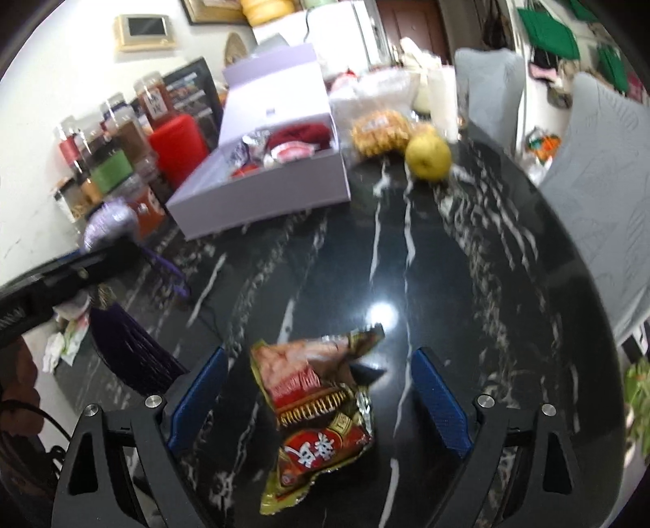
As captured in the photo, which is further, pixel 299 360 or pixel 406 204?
pixel 406 204

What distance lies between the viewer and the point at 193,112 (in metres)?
0.40

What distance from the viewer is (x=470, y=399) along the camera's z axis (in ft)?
0.22

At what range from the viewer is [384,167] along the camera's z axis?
296mm

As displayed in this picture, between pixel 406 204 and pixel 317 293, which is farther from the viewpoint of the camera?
pixel 406 204

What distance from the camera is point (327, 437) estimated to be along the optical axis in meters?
0.09

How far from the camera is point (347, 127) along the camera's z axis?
1.165 feet

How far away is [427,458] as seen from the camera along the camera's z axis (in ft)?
0.31

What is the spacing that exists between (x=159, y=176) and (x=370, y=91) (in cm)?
38.6

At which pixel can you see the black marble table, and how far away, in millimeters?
[466, 264], 169 millimeters

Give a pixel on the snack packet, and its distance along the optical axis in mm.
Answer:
(317,418), 92 mm

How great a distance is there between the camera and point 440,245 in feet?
0.62

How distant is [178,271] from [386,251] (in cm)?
22.5

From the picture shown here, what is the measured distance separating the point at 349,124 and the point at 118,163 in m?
0.38

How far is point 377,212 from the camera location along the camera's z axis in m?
0.24

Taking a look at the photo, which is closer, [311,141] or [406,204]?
[406,204]

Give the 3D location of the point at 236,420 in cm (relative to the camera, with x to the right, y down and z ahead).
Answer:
(-5.3, 9.1, 13.4)

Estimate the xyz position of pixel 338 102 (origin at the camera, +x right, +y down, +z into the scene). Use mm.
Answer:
(31, -284, 336)

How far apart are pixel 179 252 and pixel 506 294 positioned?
34.8 cm
